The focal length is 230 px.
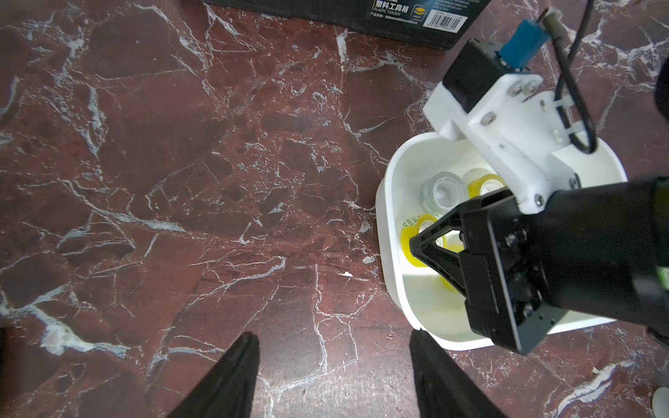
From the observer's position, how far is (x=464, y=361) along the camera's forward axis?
241mm

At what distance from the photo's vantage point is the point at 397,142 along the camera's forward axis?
0.269m

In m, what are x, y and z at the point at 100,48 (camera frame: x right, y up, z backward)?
(-0.236, 0.151, -0.236)

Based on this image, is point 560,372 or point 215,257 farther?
point 560,372

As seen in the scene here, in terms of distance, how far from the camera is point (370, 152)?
262 mm

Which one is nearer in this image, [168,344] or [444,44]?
[168,344]

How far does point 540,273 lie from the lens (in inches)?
4.42

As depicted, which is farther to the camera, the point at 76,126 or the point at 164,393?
the point at 76,126

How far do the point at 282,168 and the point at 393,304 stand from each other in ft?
0.573

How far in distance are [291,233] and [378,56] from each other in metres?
0.223

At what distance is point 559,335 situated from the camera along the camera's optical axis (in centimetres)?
26.2

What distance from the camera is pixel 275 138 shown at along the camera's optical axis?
0.249 metres

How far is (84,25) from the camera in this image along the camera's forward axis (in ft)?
0.780

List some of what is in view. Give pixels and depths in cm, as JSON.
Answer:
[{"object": "table", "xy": [181, 180], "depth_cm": 22.8}]

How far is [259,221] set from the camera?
0.764ft

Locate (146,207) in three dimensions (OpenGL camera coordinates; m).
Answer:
(-0.176, 0.001, -0.220)

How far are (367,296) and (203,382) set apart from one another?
187mm

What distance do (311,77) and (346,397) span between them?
1.017 feet
